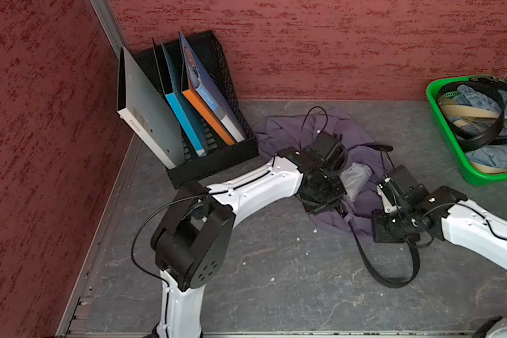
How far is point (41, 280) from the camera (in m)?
0.787
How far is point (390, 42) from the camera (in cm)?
108.4
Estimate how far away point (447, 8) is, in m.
1.001
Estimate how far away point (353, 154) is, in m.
0.976
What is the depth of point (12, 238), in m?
0.708
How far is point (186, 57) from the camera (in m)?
0.916
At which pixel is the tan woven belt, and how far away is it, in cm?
(445, 103), 114.7 cm
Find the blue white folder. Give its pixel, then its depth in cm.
(199, 76), 85.1 cm
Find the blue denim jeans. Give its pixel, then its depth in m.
(498, 128), 0.988 m
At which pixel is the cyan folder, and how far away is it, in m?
(184, 110), 0.864 m
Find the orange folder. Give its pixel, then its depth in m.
(201, 110), 0.896 m
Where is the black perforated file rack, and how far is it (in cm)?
(192, 72), 88.0 cm
